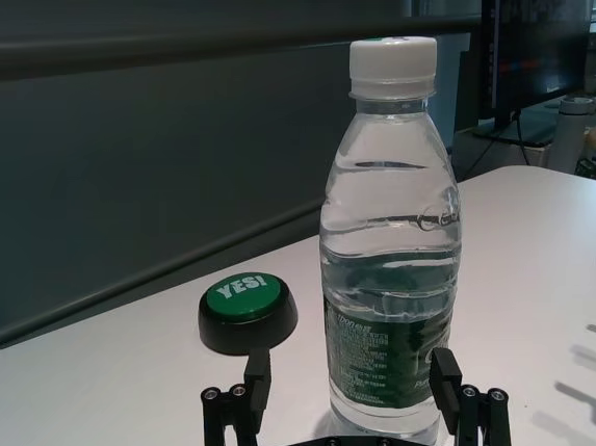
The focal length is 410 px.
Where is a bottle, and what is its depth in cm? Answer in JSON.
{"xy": [391, 207], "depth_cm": 15.8}
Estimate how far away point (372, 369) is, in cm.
18.8
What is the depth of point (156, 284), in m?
0.696
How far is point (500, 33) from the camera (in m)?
0.813
